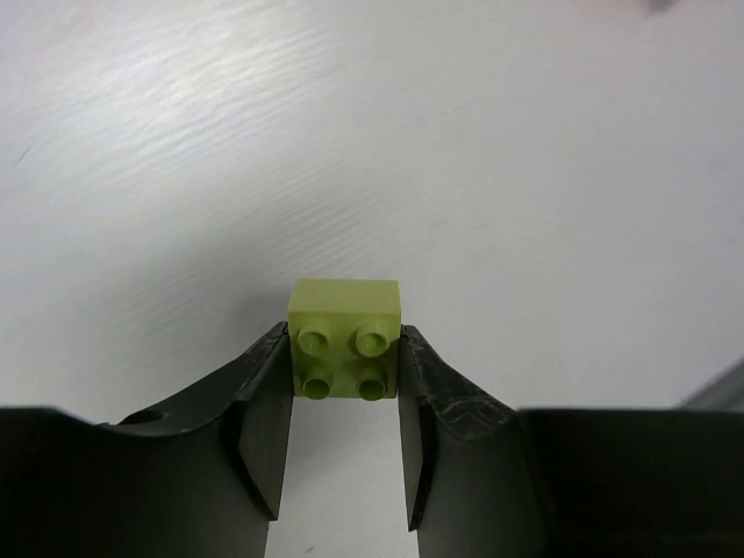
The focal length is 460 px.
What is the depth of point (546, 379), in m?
0.285
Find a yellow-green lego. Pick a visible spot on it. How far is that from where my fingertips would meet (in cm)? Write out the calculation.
Where the fingertips would meet: pixel (346, 334), depth ~ 14.9 cm
Yellow-green lego: pixel (344, 320), depth ~ 13.0 cm
Ahead = object depth - fingertip depth = 13.0 - 14.9 = -1.9 cm
Right of the fingertips ~ 0.0 cm
Down from the fingertips ~ -0.6 cm
Total distance = sqrt(ahead**2 + right**2 + down**2) = sqrt((-1.9)**2 + 0.0**2 + (-0.6)**2) = 2.0 cm
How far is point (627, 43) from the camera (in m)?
0.249
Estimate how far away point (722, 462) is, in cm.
3.1
